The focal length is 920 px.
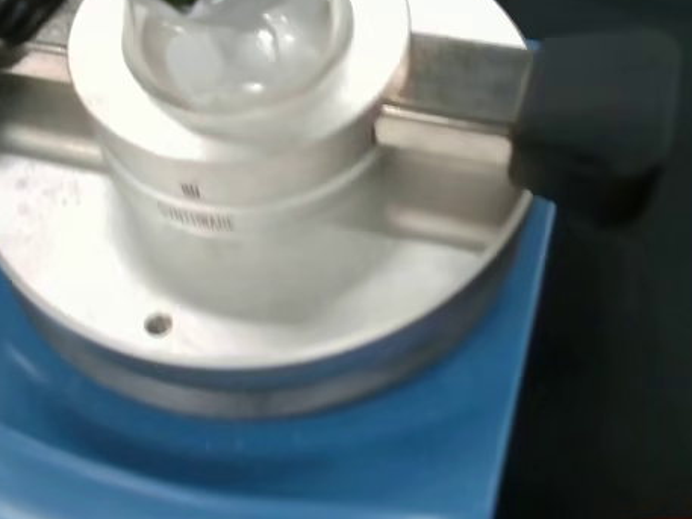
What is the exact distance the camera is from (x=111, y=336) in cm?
20.3

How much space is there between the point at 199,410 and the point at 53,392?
0.039m

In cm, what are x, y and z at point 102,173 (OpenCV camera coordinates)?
(-6.0, -2.1, 22.7)

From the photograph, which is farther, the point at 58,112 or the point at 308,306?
the point at 58,112

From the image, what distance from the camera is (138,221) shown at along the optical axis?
0.213 meters

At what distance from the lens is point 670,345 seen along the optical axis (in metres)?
0.291

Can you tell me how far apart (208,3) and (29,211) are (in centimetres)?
8.9

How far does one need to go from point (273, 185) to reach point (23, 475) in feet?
0.322

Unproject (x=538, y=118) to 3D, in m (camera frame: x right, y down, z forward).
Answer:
(0.039, -0.028, 0.188)

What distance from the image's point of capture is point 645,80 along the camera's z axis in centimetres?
18.9

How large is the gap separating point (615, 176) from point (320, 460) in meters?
0.094

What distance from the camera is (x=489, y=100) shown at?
0.199 m

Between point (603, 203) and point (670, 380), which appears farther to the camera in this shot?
point (670, 380)

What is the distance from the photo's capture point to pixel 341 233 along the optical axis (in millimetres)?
207

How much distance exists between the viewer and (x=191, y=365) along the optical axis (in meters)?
0.200

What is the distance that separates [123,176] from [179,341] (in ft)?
0.125

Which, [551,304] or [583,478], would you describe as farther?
[551,304]

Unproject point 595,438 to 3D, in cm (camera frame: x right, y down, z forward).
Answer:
(7.3, 5.3, 27.7)

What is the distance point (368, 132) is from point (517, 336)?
0.234 ft

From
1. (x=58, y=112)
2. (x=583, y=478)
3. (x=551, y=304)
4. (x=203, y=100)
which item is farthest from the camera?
(x=551, y=304)

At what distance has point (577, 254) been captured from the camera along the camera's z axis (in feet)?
1.016

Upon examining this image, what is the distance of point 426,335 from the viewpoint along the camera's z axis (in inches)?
8.36

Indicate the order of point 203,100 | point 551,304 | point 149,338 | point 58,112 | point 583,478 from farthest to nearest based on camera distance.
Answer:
point 551,304, point 583,478, point 58,112, point 149,338, point 203,100
